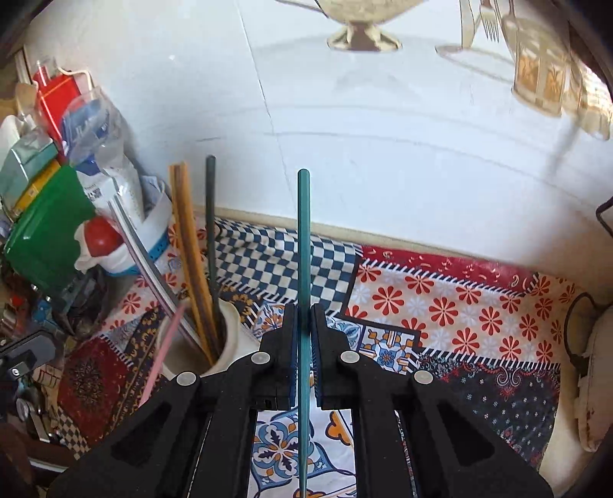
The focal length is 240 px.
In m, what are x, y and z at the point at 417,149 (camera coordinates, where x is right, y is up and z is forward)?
(0.103, 0.090, 0.173)

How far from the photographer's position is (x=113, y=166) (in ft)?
0.771

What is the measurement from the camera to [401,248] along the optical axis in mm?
255

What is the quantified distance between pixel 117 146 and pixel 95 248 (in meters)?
0.169

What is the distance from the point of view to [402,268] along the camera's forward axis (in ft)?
0.934

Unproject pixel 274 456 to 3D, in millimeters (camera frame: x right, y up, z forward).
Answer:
(-27, -216, 181)

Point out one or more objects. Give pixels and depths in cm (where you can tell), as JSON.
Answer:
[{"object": "dark green chopstick", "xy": [304, 230]}, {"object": "beige cup", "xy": [235, 337], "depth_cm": 18.4}, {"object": "pink chopstick", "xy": [161, 356], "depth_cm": 17.5}]

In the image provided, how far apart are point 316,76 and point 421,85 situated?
8.5 cm

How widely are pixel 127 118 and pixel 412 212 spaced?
1.459 feet

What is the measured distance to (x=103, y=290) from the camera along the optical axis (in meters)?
0.314

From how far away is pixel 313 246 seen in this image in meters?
0.327

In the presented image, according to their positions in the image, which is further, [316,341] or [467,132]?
[467,132]

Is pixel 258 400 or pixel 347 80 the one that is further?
pixel 347 80

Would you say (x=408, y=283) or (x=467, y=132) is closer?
(x=467, y=132)

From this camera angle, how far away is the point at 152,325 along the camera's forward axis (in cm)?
30.7

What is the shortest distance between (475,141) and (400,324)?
0.209 metres

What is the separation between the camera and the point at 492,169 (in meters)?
0.147

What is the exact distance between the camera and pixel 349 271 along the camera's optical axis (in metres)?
0.305
